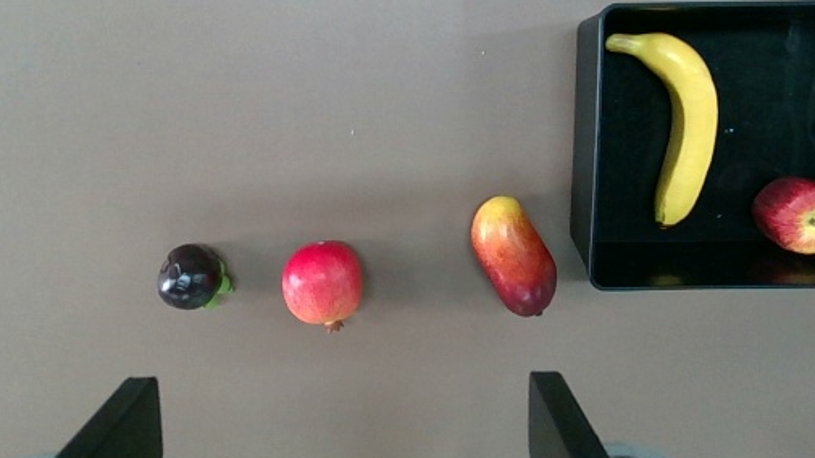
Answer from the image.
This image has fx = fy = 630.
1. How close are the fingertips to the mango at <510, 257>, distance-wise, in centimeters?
44.0 cm
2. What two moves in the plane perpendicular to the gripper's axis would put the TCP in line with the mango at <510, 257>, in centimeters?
right by 12.5 cm, down by 7.3 cm
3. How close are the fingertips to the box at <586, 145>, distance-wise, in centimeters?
43.5 cm
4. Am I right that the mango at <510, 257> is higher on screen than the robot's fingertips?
yes
